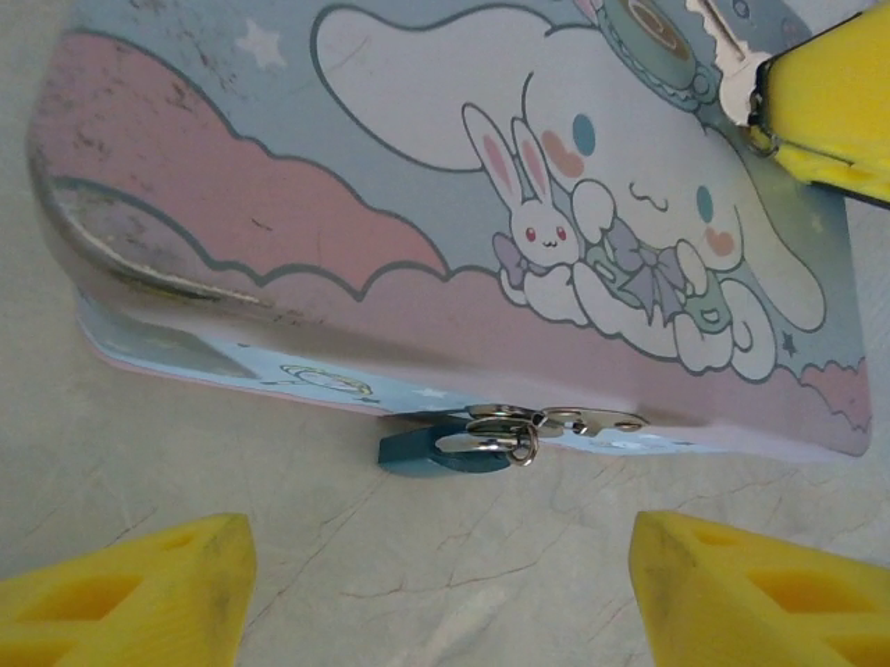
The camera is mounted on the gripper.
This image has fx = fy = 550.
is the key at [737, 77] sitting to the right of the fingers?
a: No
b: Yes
b
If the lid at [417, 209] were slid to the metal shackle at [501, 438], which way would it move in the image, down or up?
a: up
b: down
b
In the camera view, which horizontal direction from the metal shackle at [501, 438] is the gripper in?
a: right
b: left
b
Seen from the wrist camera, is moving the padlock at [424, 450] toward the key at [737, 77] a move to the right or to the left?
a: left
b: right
b
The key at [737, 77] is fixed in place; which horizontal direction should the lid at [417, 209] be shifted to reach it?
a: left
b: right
b
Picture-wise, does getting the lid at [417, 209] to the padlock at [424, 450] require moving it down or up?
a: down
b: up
a
